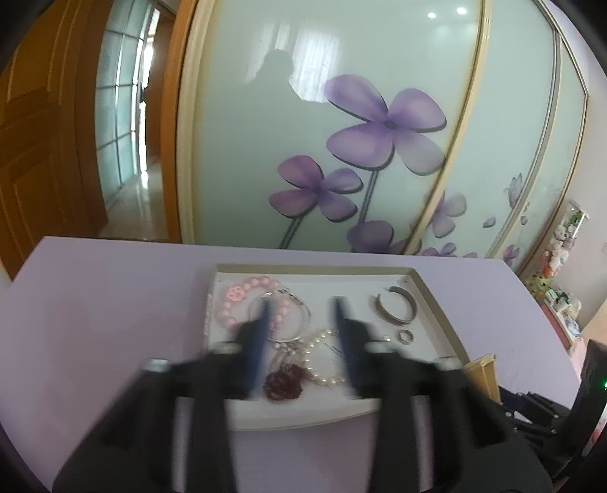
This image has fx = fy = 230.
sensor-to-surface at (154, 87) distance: 82.0 in.
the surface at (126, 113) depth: 57.3 in.
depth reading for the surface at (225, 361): 3.0 in.
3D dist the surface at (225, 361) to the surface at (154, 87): 140.0 in.
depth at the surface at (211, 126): 19.6 in.
